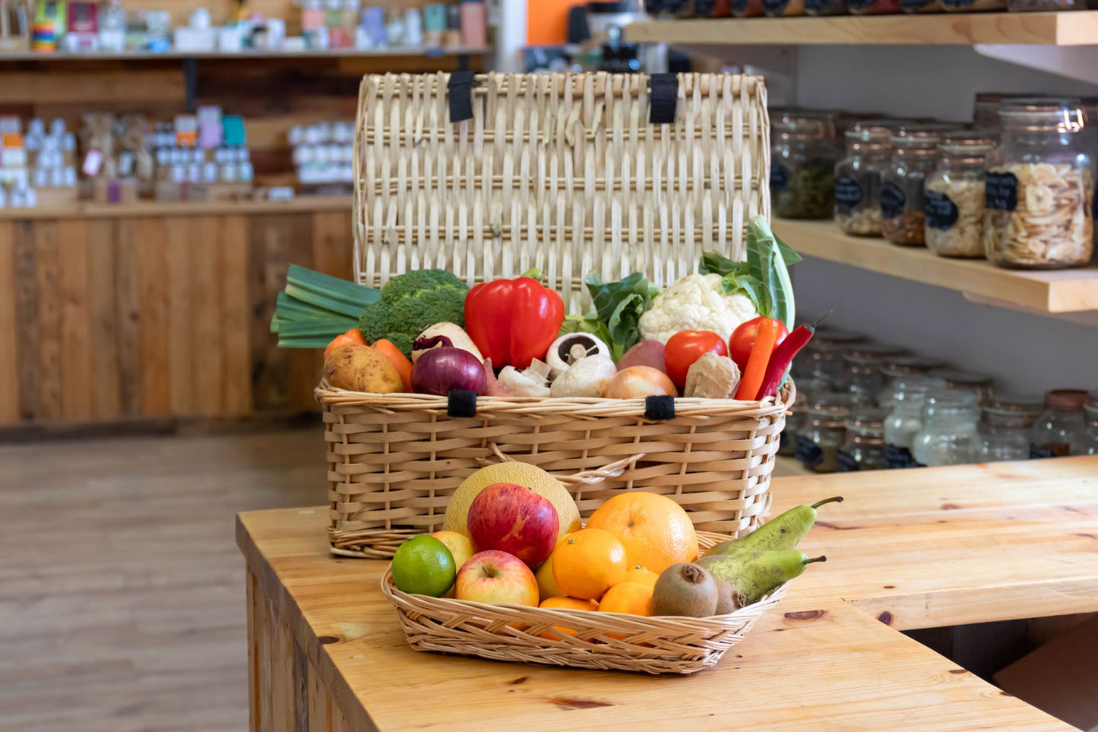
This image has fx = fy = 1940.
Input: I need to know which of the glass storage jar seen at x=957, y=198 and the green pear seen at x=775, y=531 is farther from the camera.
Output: the glass storage jar
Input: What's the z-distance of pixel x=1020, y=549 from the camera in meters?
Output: 1.98 m
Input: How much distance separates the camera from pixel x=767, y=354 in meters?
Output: 1.83 m
